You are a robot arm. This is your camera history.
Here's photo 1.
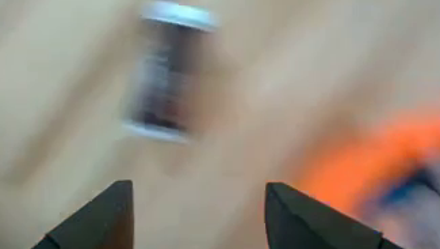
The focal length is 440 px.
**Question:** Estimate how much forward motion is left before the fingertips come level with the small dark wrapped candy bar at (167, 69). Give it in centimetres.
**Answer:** 15.1 centimetres

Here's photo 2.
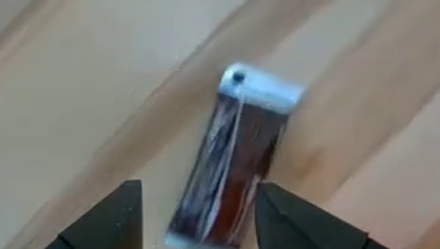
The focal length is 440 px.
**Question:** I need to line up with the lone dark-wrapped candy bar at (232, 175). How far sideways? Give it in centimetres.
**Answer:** Right by 1.6 centimetres

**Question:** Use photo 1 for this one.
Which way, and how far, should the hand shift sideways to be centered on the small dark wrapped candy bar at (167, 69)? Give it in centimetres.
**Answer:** Left by 0.7 centimetres

